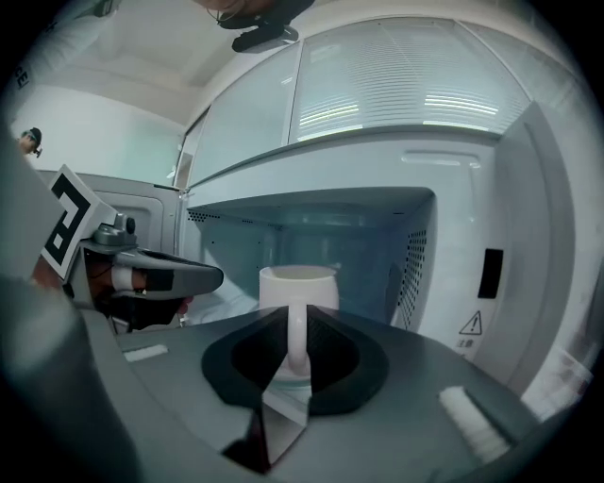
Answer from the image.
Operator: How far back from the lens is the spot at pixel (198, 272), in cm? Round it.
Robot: around 11 cm
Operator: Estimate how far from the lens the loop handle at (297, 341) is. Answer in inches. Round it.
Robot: around 4 in
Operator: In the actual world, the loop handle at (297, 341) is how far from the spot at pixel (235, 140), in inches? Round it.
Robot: around 42 in
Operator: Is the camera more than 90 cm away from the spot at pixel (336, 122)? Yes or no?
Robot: no
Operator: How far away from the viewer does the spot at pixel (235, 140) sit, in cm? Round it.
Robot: around 75 cm
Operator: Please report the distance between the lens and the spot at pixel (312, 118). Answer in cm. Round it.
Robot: around 47 cm
